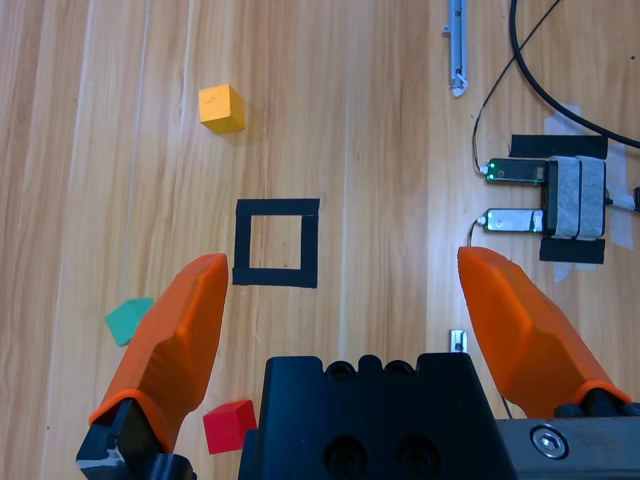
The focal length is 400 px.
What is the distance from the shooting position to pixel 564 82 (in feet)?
1.312

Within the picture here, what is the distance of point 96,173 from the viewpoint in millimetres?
531

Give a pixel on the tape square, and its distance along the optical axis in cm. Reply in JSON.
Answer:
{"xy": [276, 275], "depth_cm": 45.3}

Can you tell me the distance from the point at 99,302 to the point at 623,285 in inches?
23.29

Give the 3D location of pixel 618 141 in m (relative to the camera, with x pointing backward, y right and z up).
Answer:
(-0.373, 0.287, 0.097)

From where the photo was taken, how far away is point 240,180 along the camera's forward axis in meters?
0.478

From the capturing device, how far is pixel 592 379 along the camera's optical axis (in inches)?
3.23

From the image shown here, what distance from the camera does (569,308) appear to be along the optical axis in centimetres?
37.7

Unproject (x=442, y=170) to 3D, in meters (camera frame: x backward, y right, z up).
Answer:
(-0.421, 0.132, 0.078)

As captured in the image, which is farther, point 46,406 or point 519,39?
point 46,406

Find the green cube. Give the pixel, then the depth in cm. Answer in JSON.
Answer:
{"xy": [128, 320], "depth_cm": 44.7}

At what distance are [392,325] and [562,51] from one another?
0.336 m

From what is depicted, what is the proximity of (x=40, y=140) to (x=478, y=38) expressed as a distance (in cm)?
59.7

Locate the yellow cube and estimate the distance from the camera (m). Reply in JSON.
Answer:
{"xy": [222, 108], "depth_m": 0.450}

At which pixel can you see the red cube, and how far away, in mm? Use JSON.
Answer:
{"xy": [228, 425], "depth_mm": 402}

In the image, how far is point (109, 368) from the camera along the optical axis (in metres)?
0.494

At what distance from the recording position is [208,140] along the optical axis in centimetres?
49.4

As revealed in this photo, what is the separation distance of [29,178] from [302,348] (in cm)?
46.5

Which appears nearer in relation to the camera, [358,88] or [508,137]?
[508,137]

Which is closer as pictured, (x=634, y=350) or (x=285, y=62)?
(x=634, y=350)

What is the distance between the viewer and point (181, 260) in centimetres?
48.5
